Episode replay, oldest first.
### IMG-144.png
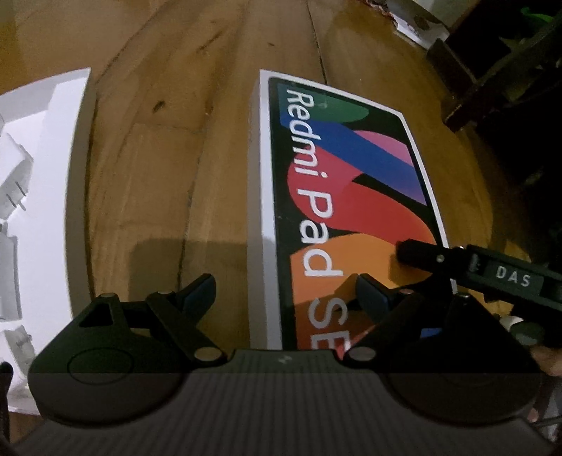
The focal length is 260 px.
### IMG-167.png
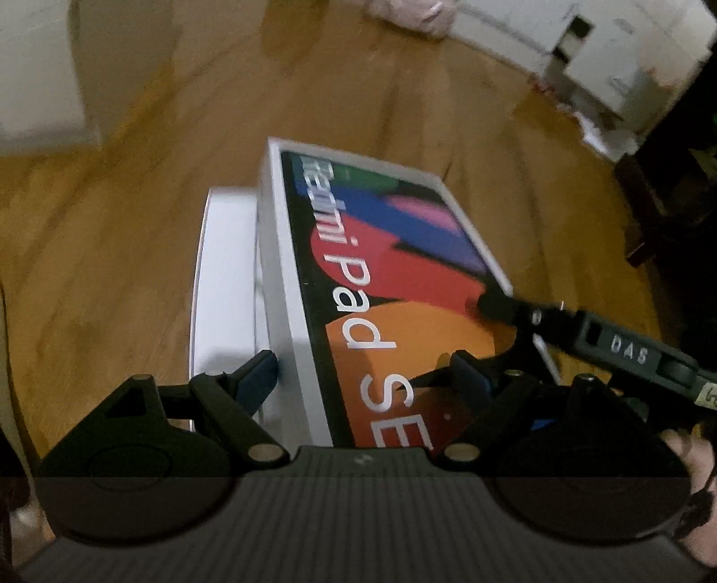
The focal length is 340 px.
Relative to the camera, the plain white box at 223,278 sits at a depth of 24.0 cm.
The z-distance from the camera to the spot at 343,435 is 11.4 cm.
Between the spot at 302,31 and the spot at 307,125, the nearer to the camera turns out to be the spot at 307,125.
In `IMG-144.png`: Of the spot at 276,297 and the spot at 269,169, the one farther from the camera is the spot at 269,169.
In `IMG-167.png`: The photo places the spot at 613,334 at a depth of 11.8 cm.
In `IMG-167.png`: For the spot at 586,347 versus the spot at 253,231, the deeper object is the spot at 253,231.
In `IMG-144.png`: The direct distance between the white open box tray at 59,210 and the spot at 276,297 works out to 13.8 cm.
